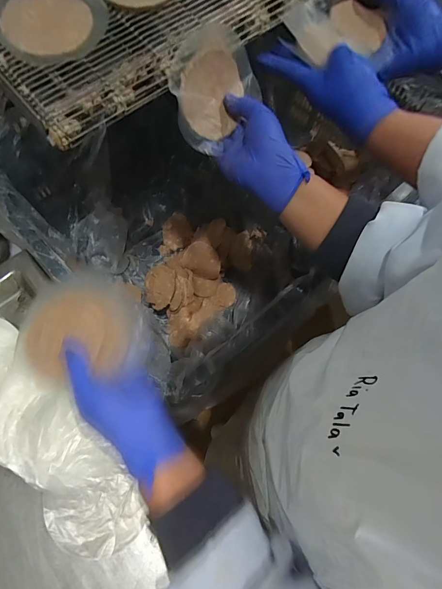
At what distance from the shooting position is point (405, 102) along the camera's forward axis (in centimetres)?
72.3

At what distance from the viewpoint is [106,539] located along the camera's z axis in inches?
13.57

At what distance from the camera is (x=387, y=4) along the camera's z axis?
20.50 inches

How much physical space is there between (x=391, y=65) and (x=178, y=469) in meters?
0.59

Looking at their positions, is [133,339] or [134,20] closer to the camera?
[133,339]

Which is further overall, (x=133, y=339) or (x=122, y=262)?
(x=122, y=262)

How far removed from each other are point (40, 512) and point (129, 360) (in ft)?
0.76

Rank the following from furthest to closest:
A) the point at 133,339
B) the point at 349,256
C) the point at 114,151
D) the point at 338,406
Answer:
the point at 114,151
the point at 349,256
the point at 133,339
the point at 338,406

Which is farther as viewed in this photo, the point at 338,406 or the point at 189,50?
the point at 189,50

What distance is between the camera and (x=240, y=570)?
0.747ft

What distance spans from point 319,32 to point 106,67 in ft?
0.84

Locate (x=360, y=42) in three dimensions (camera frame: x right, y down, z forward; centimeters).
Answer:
(19.7, -35.5, 52.6)

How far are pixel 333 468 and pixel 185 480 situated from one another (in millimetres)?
129

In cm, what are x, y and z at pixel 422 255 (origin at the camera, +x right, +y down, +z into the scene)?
(17.7, -3.2, 31.0)

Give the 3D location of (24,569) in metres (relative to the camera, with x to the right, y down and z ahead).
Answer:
(-0.223, 0.311, 0.325)

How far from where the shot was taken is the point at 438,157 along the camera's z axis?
13.92 inches

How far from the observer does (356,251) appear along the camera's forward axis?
359 mm

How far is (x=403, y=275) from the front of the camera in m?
0.32

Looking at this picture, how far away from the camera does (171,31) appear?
0.38m

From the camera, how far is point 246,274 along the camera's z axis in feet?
2.35

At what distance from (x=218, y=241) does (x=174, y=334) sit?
19.9 cm

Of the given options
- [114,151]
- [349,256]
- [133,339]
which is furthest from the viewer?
[114,151]

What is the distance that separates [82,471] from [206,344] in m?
0.28
